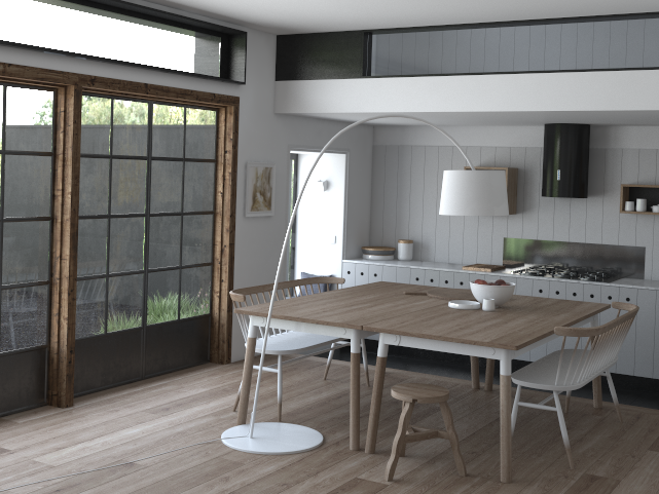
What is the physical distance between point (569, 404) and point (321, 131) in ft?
11.9

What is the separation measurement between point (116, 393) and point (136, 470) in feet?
5.59

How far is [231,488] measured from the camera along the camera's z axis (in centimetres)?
475

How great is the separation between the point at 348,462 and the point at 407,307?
4.21 ft

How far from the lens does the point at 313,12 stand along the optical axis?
267 inches

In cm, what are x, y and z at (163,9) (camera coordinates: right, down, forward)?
(-124, -178, 668)

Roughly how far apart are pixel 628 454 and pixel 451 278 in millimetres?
3326

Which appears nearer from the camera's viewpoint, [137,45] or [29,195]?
[29,195]

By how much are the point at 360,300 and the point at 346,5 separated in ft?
6.94

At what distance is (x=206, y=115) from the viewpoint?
293 inches

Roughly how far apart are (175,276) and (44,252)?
1378 mm

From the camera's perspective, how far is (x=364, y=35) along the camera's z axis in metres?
7.54

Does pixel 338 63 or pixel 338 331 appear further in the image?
pixel 338 63

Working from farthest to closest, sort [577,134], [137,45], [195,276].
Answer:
[577,134] > [195,276] > [137,45]

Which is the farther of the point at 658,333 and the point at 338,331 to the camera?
the point at 658,333

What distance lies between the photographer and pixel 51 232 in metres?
6.12

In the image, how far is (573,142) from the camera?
8.21 metres

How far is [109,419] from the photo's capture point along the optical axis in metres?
5.93

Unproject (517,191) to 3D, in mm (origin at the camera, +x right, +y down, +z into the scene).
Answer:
(1841, -547, 8897)

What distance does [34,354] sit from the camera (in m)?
6.09

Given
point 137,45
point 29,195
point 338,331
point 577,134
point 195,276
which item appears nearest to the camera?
point 338,331

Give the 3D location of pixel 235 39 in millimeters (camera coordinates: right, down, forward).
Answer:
(-792, -1746, 7537)

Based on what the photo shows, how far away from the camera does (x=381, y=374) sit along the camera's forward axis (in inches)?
212
